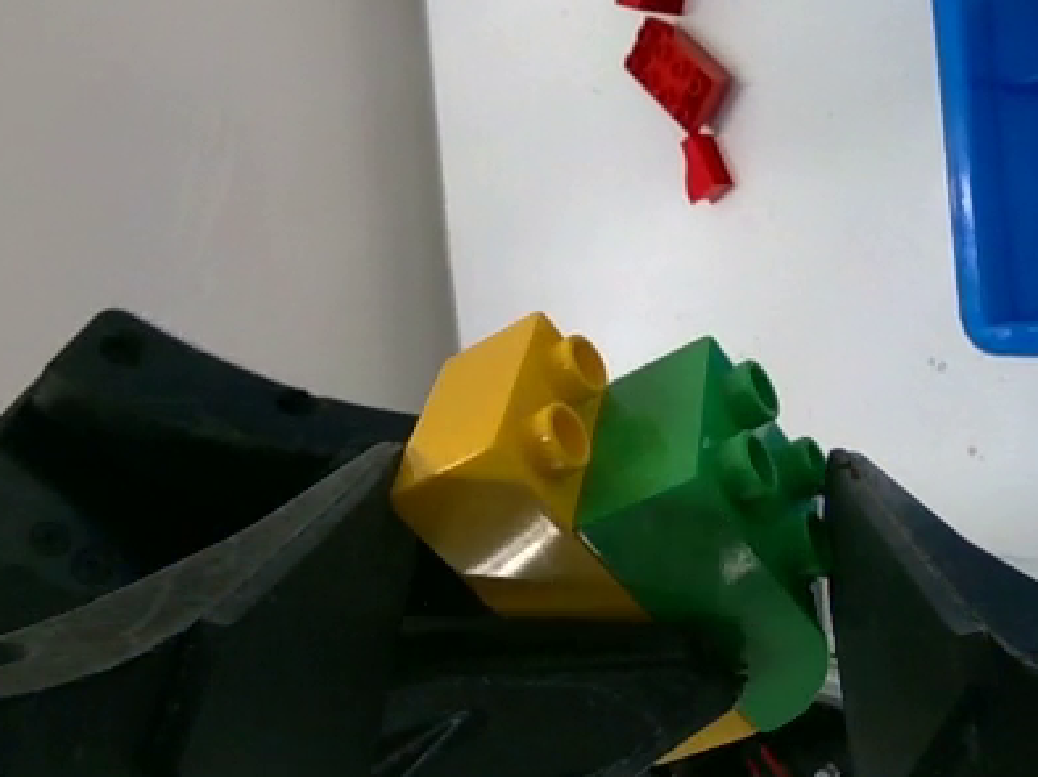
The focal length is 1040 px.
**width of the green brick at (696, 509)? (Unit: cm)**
4.2

